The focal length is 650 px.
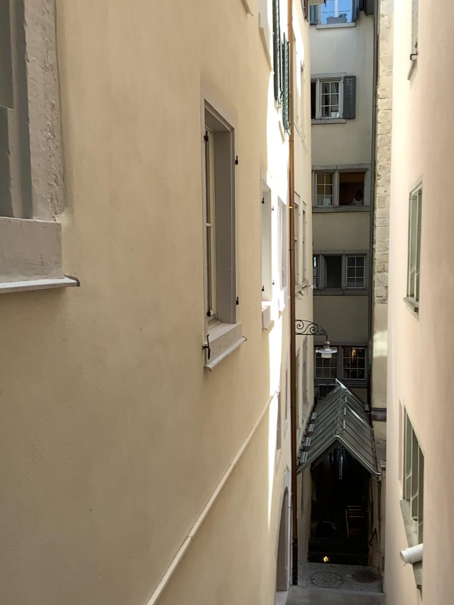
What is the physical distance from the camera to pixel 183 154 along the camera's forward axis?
12.1 ft

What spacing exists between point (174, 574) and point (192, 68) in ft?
9.43

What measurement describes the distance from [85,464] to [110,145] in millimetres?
1189

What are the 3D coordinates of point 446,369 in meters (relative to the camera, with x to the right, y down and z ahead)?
(1.48, 0.45, 4.34)

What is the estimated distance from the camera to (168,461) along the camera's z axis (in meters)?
3.35

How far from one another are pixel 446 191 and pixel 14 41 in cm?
325

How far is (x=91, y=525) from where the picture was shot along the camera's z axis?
93.3 inches

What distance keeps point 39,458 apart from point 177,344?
1631mm

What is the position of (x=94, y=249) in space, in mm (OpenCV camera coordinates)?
(-476, -189, 2387)

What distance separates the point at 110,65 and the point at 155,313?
113 centimetres

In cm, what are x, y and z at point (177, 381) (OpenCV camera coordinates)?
(-27, 43, 357)

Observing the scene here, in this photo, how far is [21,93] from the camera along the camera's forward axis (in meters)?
1.92

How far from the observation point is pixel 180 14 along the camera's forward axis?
3.57 m

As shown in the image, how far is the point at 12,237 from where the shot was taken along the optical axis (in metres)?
1.80

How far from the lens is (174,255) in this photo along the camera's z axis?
3.46m

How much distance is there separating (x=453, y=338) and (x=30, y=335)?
3.04 m

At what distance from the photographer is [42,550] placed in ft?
6.55

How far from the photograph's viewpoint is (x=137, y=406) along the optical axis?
2.87 m
